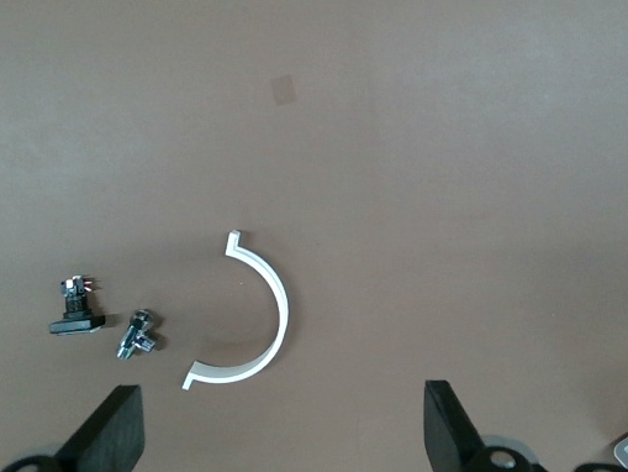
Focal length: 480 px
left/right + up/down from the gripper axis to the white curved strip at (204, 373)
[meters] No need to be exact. 0.12 m to the left; 0.16 m down
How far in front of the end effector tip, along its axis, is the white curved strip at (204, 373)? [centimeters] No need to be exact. 38 cm
